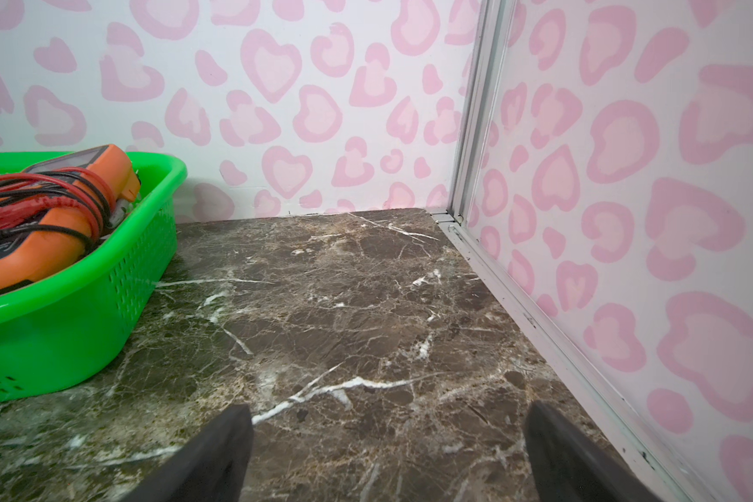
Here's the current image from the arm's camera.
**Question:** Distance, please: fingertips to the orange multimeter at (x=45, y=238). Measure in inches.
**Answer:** 9.3 inches

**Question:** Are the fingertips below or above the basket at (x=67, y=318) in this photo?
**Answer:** Below

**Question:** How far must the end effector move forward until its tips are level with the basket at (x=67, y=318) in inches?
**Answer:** 3.2 inches

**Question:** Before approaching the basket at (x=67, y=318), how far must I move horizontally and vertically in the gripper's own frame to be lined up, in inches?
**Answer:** Left: 8.0 inches; down: 1.0 inches

